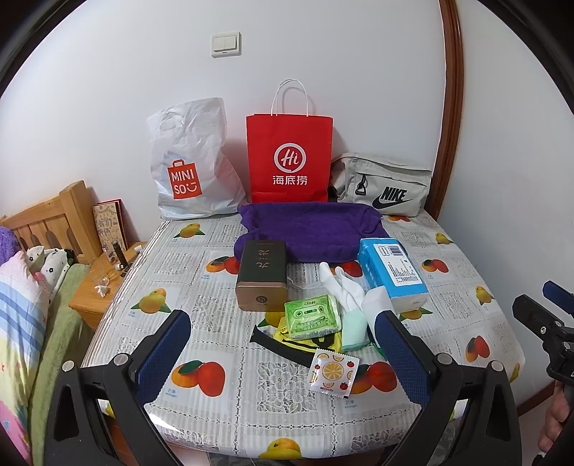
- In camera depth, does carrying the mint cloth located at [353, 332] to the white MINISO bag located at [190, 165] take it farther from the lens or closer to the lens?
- farther
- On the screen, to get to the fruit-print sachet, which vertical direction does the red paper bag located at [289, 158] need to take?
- down
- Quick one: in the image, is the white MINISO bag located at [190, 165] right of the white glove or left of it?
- left
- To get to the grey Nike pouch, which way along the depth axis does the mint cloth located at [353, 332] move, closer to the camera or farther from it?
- farther
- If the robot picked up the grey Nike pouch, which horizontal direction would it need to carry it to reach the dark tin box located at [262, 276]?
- left
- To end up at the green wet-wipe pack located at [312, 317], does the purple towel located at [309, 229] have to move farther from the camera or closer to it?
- closer
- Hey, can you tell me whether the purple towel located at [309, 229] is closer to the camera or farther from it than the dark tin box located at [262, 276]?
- farther
